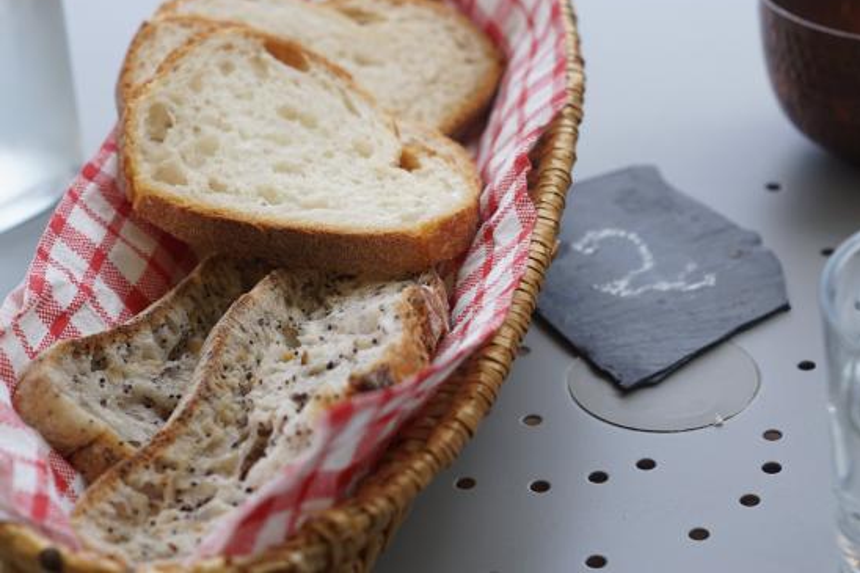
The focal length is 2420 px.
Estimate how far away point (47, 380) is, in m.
0.629
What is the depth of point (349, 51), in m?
0.840
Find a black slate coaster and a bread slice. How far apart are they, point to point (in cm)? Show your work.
Black slate coaster: pixel (655, 277), depth ≈ 75.6 cm
Bread slice: pixel (258, 402), depth ≈ 62.8 cm
Gap across the image ≈ 11.5 cm
Depth gap = 75.6 - 62.8 = 12.8 cm
Straight-line distance = √(gap across the image² + depth gap²) = √(11.5² + 12.8²) = 17.2 cm
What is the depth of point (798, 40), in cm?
78.5
